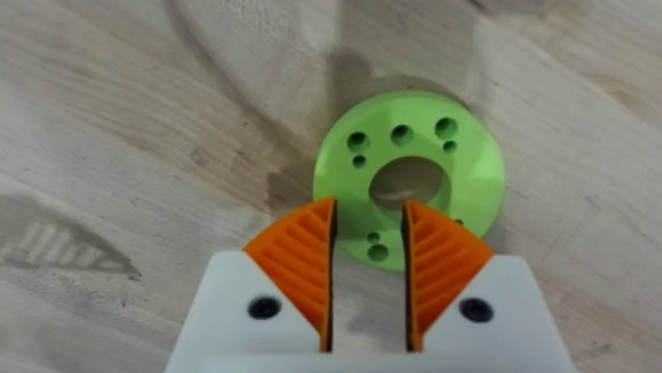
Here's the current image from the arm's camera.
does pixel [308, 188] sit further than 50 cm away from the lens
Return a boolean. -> false
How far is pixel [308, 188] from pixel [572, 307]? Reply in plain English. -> roughly 16.4 cm
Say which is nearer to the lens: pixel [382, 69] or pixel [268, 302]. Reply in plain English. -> Closer: pixel [268, 302]
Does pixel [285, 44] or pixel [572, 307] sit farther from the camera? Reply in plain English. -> Pixel [572, 307] is further away.
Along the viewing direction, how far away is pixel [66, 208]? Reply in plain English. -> The camera is 22.2 cm from pixel [66, 208].
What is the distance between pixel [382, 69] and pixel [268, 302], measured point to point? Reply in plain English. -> Close to 10.8 cm.
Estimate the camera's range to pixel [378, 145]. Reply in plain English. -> Pixel [378, 145] sits about 19.6 cm away.
